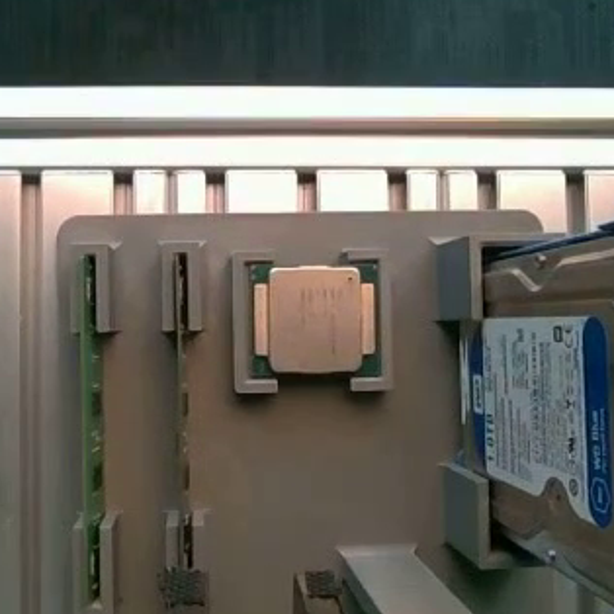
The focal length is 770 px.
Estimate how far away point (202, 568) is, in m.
0.303
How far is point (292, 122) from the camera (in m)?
0.340
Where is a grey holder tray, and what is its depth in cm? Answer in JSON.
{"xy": [296, 480], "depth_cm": 32.3}
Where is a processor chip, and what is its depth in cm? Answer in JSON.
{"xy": [315, 321], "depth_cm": 31.2}
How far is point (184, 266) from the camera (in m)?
0.305
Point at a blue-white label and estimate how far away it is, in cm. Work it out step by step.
Location: (577, 421)
Opposite edges: (546, 317), (546, 489)
Size in pixels = 489 - 317 = 172 px
Physical size ≈ 5.5 cm
Distance = focal length × physical size / size in pixels = 770 × 5.5 / 172 = 24.6 cm
